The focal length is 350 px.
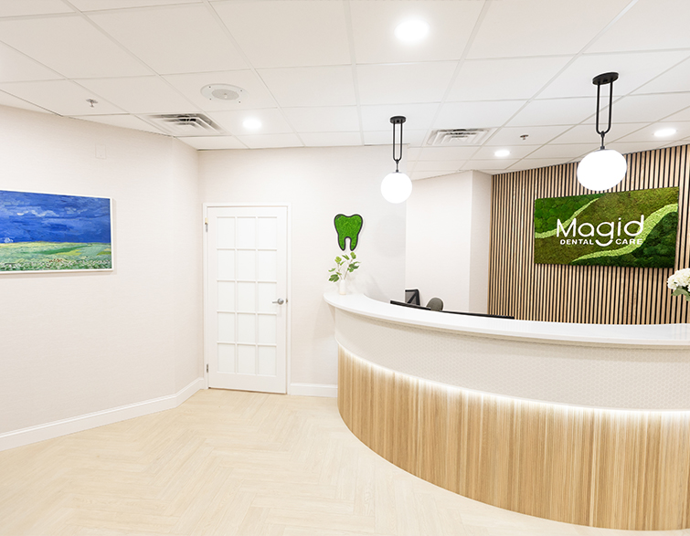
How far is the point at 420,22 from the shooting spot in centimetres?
178

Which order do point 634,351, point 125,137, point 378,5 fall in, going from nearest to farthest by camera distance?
point 378,5 → point 634,351 → point 125,137

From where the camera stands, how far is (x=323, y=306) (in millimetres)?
3990

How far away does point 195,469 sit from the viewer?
105 inches

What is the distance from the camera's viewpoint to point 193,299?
159 inches

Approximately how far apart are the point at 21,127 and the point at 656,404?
16.5 feet

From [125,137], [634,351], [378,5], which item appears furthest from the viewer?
[125,137]

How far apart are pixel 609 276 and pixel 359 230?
3.26 m

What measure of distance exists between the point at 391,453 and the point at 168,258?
2.88 metres

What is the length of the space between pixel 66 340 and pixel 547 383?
3925 mm

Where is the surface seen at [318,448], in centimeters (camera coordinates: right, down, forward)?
(-23, 155, 297)

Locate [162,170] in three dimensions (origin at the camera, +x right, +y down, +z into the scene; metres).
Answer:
(-1.90, -1.01, 3.61)

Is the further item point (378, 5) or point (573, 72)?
point (573, 72)

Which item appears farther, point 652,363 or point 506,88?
point 506,88

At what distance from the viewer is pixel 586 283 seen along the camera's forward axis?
4578 mm

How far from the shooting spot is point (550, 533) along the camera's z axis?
2.09 m

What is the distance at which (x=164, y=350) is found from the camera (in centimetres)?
369

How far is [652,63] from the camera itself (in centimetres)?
212

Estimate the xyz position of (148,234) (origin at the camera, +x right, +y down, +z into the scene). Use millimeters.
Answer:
(-2015, -347, 3564)

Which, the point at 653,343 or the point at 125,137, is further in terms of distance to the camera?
the point at 125,137

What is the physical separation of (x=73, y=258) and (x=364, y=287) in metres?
2.82

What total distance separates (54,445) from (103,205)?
215 centimetres

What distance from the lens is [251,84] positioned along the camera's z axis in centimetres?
245
